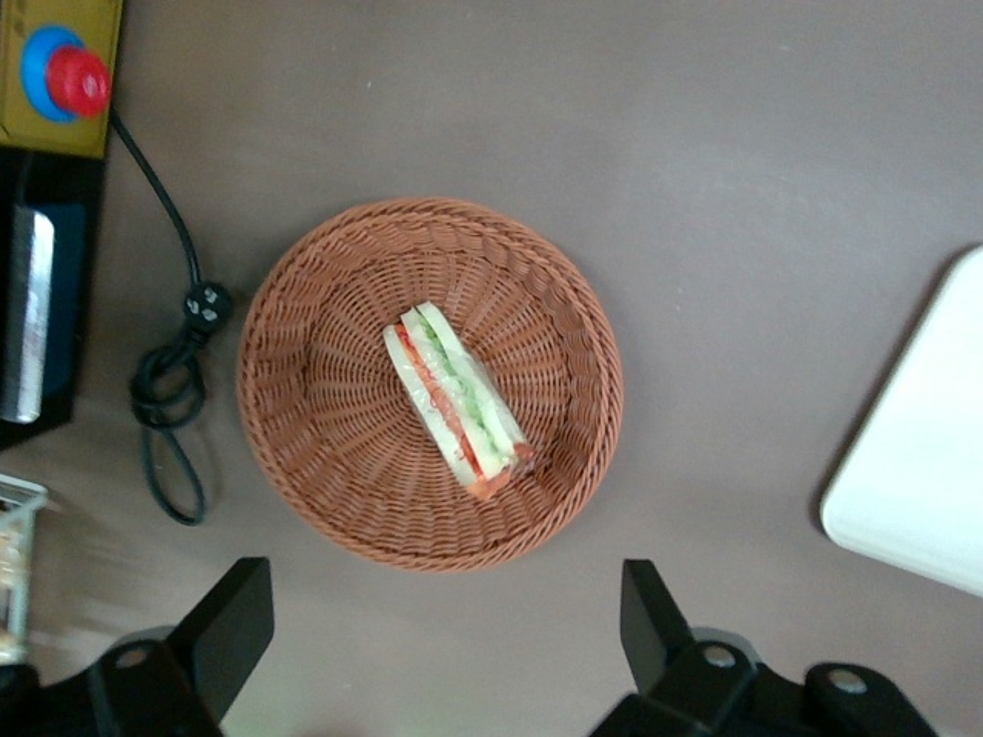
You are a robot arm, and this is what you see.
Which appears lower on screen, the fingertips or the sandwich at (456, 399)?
The fingertips.

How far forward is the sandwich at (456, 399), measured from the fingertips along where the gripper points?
9.5 in.

